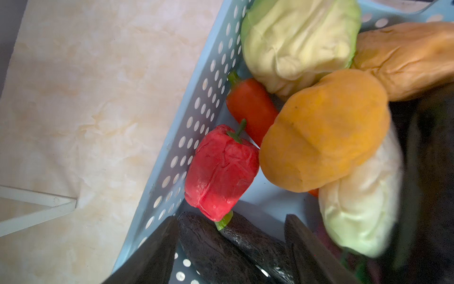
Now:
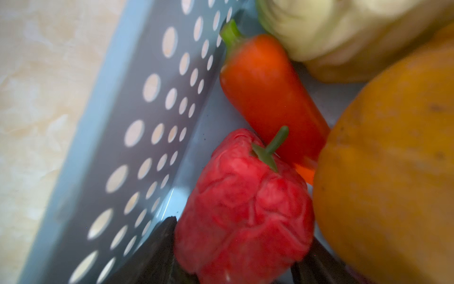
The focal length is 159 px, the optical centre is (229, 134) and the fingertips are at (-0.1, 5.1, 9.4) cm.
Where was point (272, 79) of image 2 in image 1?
[253, 101]
